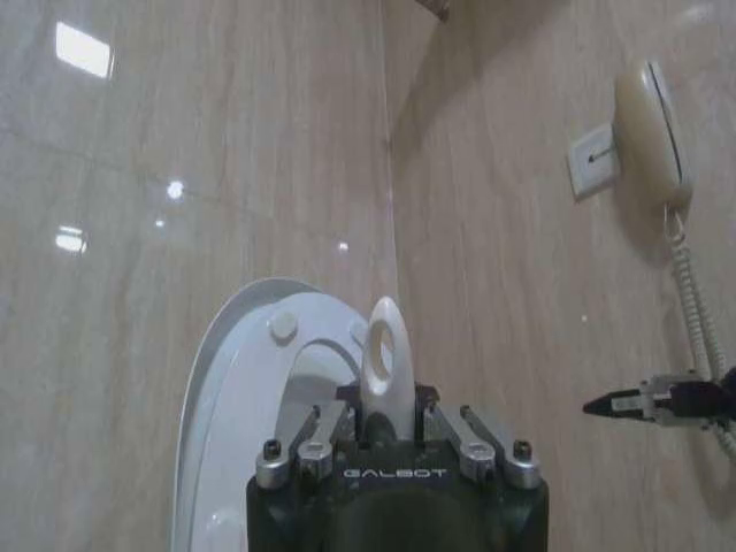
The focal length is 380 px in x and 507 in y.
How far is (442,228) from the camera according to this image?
1093mm

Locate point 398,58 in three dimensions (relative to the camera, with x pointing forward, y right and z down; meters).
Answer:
(1.375, 0.113, -0.615)

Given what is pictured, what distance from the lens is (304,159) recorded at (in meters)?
1.015

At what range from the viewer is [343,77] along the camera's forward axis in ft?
4.047

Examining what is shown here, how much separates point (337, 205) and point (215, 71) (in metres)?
0.389

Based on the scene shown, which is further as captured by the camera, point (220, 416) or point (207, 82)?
point (207, 82)

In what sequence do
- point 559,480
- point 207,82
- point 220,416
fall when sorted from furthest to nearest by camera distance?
point 207,82 → point 559,480 → point 220,416

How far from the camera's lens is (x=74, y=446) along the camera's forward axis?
55.6cm

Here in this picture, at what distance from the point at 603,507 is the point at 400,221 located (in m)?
0.782

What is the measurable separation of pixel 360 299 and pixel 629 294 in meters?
0.594

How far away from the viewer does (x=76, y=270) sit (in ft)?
2.049

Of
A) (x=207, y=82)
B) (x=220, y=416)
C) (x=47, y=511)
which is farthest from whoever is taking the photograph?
(x=207, y=82)

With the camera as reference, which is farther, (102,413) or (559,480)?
(559,480)

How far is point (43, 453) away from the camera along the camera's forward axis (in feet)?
1.753

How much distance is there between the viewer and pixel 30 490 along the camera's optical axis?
517 millimetres

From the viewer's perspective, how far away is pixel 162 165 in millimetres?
769

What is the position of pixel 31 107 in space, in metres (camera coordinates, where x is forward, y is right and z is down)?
(0.660, -0.590, -0.228)

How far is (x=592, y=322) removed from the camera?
0.731 metres

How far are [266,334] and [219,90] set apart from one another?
0.626 meters

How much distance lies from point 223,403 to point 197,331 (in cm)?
33.0

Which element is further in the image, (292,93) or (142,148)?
(292,93)

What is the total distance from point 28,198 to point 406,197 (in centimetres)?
92.1

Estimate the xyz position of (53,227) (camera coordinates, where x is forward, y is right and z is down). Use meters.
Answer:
(0.625, -0.524, -0.067)
